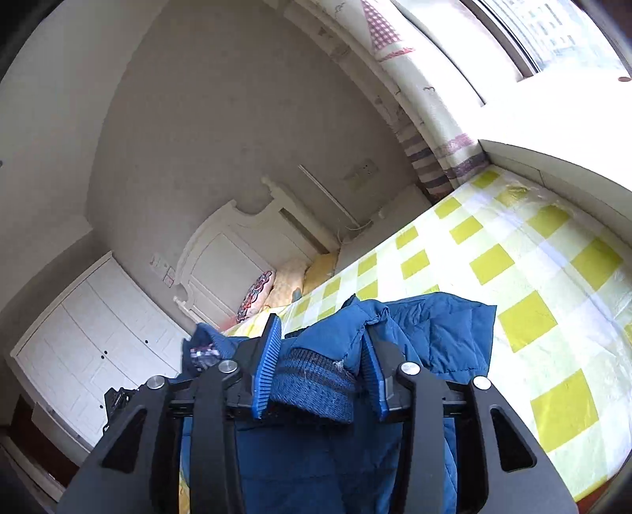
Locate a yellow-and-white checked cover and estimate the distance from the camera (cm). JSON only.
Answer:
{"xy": [525, 277], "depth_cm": 20.9}

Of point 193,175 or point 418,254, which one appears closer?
point 418,254

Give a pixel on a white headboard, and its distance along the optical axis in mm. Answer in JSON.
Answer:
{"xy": [237, 253], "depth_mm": 1560}

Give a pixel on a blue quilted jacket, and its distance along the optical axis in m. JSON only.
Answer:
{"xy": [431, 336], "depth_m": 0.237}

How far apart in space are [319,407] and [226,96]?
4.908 ft

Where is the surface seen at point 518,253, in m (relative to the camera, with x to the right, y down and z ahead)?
(0.258, -0.012, 0.239)

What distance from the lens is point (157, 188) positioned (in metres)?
1.47

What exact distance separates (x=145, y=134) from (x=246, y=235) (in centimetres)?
112.3

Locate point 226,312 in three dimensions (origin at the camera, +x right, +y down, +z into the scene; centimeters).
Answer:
(-76.7, 41.1, 190.8)

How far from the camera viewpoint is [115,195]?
1.59 metres

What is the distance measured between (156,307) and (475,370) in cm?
284.3

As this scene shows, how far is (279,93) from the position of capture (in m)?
1.04

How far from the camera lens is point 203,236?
5.037 ft

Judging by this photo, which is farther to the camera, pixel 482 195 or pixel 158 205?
pixel 158 205

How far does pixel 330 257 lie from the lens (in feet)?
4.33

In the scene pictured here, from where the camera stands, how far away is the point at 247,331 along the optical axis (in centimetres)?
77.4

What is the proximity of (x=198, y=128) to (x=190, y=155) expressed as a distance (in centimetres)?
19.2

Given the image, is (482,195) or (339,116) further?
(339,116)

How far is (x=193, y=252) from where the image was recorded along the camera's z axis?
5.335ft

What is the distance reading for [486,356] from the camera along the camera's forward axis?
0.18 meters
